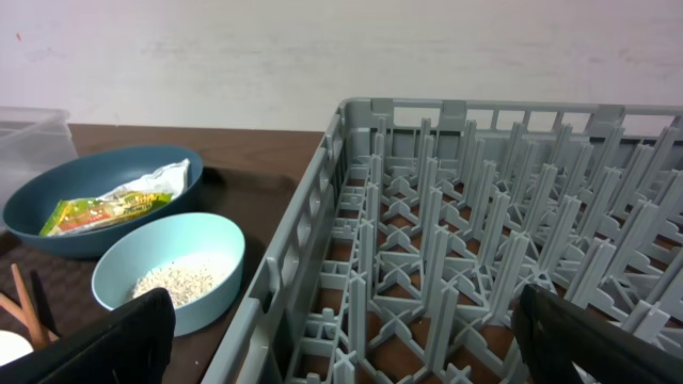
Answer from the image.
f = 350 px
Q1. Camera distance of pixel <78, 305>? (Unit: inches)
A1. Around 12.1 in

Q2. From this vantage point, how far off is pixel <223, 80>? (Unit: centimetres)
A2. Around 61.2 cm

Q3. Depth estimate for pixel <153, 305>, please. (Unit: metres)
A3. Around 0.086 m

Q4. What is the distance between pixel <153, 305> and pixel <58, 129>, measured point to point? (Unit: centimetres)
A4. Around 47.7 cm

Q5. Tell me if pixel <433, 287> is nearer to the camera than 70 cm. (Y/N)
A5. Y

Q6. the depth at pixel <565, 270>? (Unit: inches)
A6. Around 12.0 in

